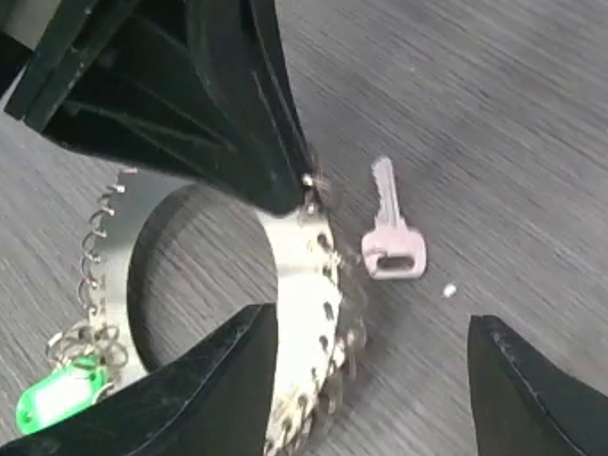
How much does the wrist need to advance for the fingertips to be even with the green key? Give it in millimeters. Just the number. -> 59
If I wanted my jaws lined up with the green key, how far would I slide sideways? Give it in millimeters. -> 133 to the left
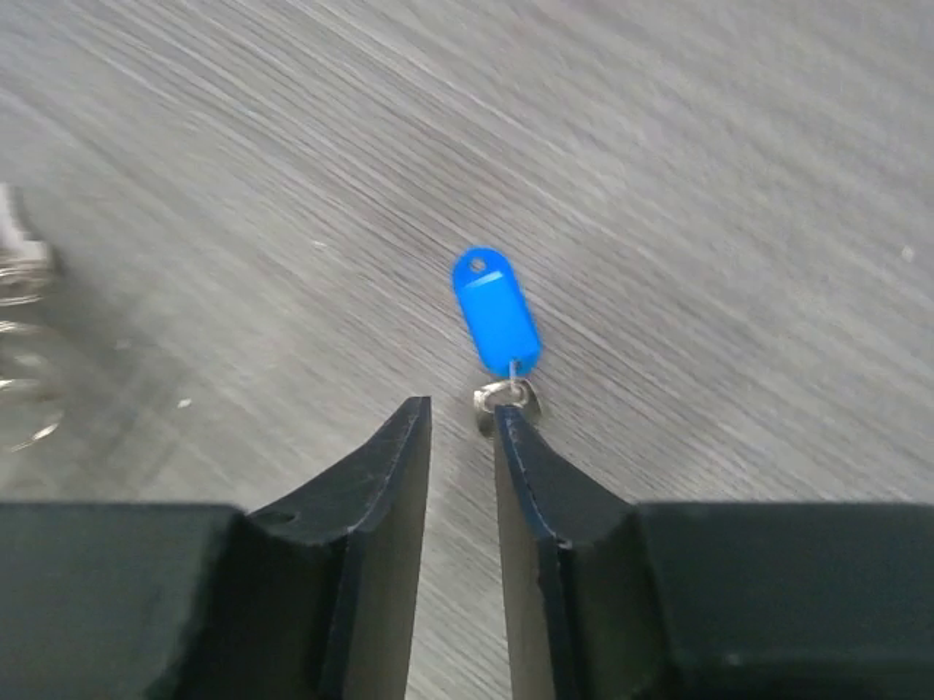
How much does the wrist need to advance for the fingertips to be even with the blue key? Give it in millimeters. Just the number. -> 55
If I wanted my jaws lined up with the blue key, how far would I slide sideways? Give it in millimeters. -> 14 to the right
